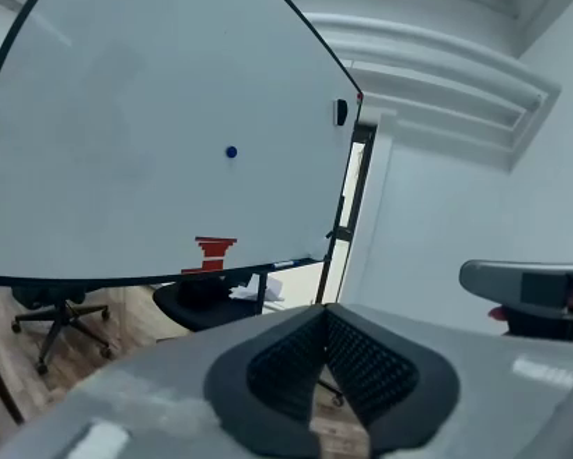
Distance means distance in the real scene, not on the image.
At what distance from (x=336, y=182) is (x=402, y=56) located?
875 millimetres

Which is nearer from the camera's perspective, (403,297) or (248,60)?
(248,60)

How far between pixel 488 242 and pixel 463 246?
194 mm

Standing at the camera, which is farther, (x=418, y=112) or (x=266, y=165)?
(x=418, y=112)

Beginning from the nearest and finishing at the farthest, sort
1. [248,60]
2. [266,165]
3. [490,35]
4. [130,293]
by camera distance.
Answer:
[248,60] < [266,165] < [490,35] < [130,293]

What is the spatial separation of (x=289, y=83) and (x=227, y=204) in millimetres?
447

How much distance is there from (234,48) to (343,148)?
67.2cm

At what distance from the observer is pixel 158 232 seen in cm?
46.2

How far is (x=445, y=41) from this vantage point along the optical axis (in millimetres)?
601

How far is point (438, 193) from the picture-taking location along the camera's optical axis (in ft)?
3.788

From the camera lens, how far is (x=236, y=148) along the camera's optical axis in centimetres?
54.2

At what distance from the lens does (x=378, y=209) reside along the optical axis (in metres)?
1.287

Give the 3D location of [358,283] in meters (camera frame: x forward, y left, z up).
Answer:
(1.363, -0.477, -0.377)

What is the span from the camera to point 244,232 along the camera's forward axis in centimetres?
64.9

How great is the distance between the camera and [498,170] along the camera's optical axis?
3.227ft

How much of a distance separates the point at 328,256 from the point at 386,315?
0.997 m

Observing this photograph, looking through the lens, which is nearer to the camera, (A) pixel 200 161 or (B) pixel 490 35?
(A) pixel 200 161

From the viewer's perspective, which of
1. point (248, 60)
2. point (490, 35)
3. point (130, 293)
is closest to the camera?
point (248, 60)

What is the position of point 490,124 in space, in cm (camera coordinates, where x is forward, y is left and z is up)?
(95.1, -143.0, 69.4)

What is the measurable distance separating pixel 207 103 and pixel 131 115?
0.577 feet

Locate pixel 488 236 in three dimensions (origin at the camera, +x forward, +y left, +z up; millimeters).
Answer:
(1045, -1337, -104)

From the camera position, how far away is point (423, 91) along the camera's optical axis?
106.4cm

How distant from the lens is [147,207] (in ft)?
1.407
